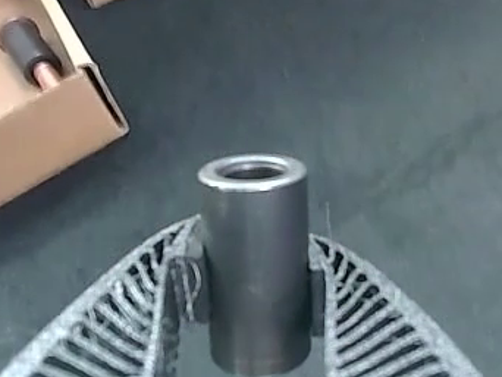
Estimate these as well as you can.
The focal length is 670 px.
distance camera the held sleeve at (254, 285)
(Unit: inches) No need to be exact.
5 inches
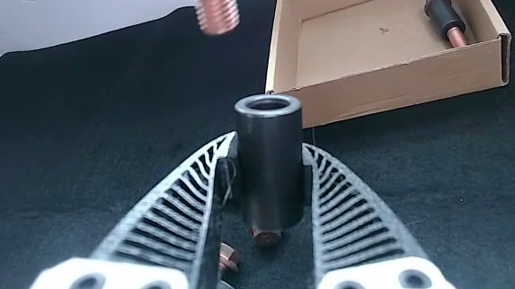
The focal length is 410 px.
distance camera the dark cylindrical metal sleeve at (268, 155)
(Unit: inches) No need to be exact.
5 inches
